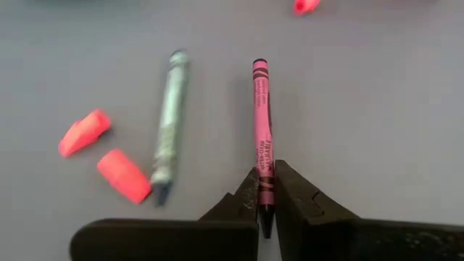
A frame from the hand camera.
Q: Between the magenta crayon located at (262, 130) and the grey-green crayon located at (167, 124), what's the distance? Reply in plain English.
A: It comes to 5 cm.
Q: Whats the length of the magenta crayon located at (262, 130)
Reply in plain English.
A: I'd put the magenta crayon located at (262, 130) at 9 cm.
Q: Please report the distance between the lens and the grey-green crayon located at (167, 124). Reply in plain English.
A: Around 13 cm.
